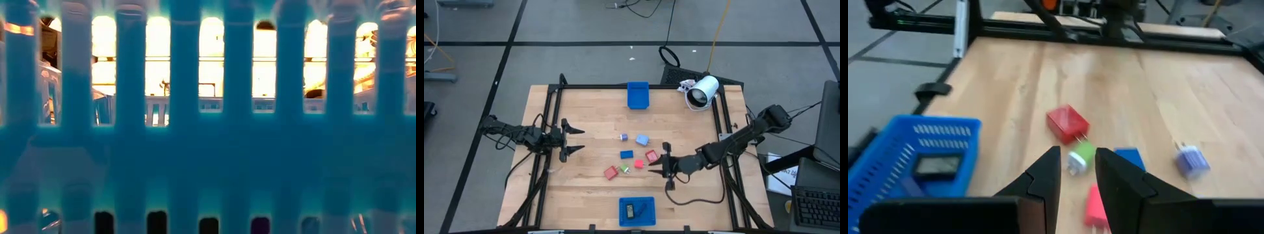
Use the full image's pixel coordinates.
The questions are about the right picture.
**Question:** Checking: how far is the green charger at pixel [1080, 158] from my camera right now? Give it in inches. No need to be exact.
**Answer:** It's 11 inches away.

**Question:** camera to the spot at pixel [954, 109] distance pls
Give it in inches. No need to be exact.
**Answer:** The spot at pixel [954, 109] sits about 14 inches away.

**Question:** Estimate how far from the lens the spot at pixel [1002, 172] is. Give it in inches. No need to be exact.
**Answer:** 11 inches.

**Question:** Identify whichever of the spot at pixel [1212, 12] and the spot at pixel [1072, 216] lies farther from the camera.
**Answer:** It would be the spot at pixel [1212, 12].

